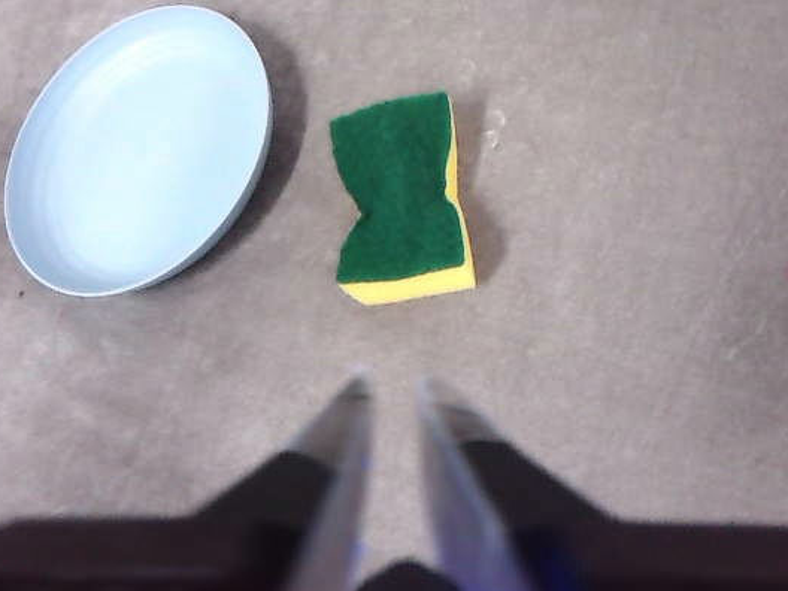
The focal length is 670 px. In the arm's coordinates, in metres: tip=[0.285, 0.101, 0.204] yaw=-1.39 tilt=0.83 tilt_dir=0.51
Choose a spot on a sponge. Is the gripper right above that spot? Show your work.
Sponge: pixel (406, 249)
Where the gripper would land: (534, 481)
Gap right in the image ≈ -0.050 m
Gap up in the image ≈ 0.105 m
Image right, in the arm's axes = (cos(yaw), sin(yaw)) = (cos(-1.39), sin(-1.39)) = (0.180, -0.984)
Image up, in the arm's axes = (-sin(yaw), cos(yaw)) = (0.984, 0.180)
Move = gap right × image right + gap up × image up = -0.050 × (0.180, -0.984) + 0.105 × (0.984, 0.180) = (0.094, 0.068) m
New position = tip + move = (0.285, 0.101) + (0.094, 0.068) = (0.379, 0.169) m
Distance to move = √(0.094² + 0.068²) = 0.116 m
Lined up (within 0.02 m)? 0.116 ≥ 0.02, so no
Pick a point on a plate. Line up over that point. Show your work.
Plate: pixel (138, 157)
Where the gripper would land: (534, 481)
Gap right in the image ≈ -0.246 m
Gap up in the image ≈ 0.208 m
Image right, in the arm's axes = (cos(yaw), sin(yaw)) = (cos(-1.39), sin(-1.39)) = (0.180, -0.984)
Image up, in the arm's axes = (-sin(yaw), cos(yaw)) = (0.984, 0.180)
Move = gap right × image right + gap up × image up = -0.246 × (0.180, -0.984) + 0.208 × (0.984, 0.180) = (0.160, 0.280) m
New position = tip + move = (0.285, 0.101) + (0.160, 0.280) = (0.445, 0.381) m
Distance to move = √(0.160² + 0.280²) = 0.322 m
Lined up to begin with (within 0.02 m)? 0.322 ≥ 0.02, so no
